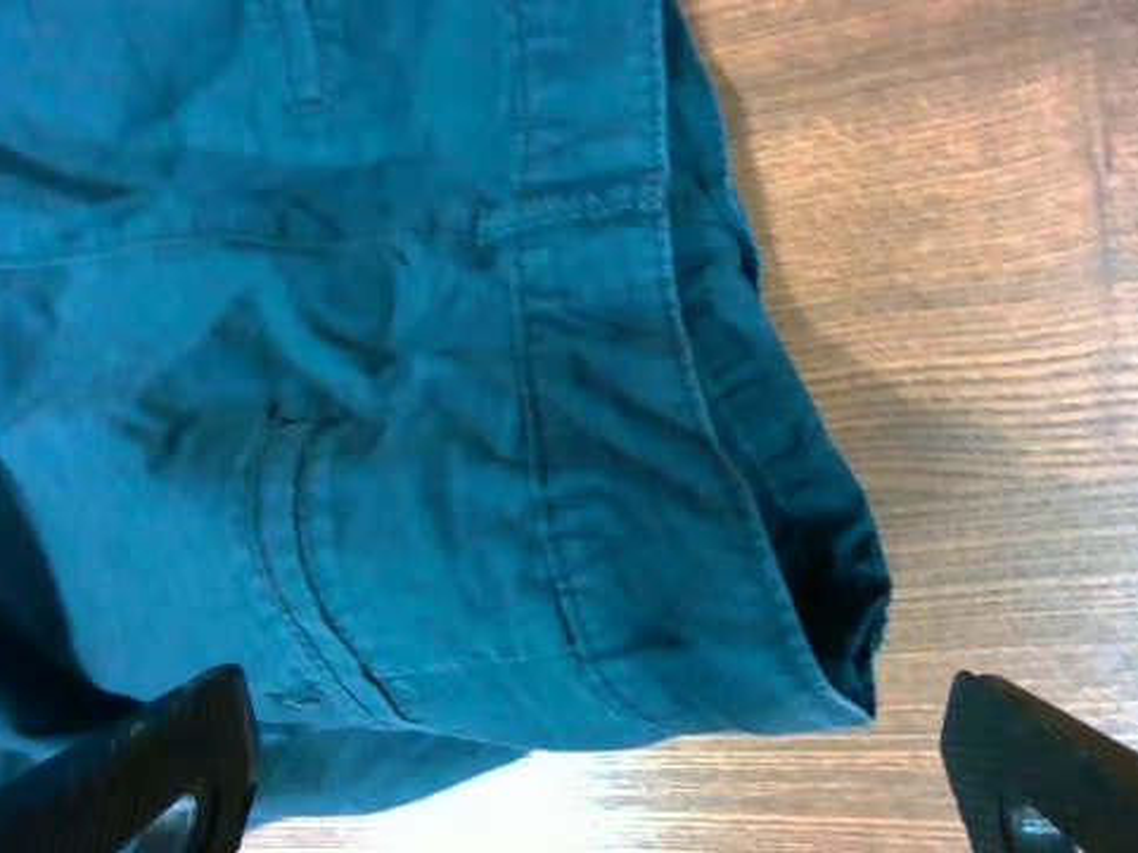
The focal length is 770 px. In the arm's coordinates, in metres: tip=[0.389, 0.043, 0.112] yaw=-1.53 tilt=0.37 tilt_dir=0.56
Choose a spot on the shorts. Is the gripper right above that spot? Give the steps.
Shorts: at (316, 268)
Spot straight below the gripper: (685, 542)
Gap right in the picture ~ -0.113 m
Gap up in the picture ~ 0.066 m
Picture right, in the arm's axes = (cos(yaw), sin(yaw)) = (cos(-1.53), sin(-1.53)) = (0.041, -0.999)
Picture up, in the arm's axes = (-sin(yaw), cos(yaw)) = (0.999, 0.041)
Move = gap right * picture right + gap up * picture up = -0.113 * (0.041, -0.999) + 0.066 * (0.999, 0.041) = (0.061, 0.116) m
New position = tip + move = (0.389, 0.043) + (0.061, 0.116) = (0.450, 0.159) m
Distance to move = sqrt(0.061**2 + 0.116**2) = 0.131 m
Lined up (within 0.02 m)? 0.131 >= 0.02, so no
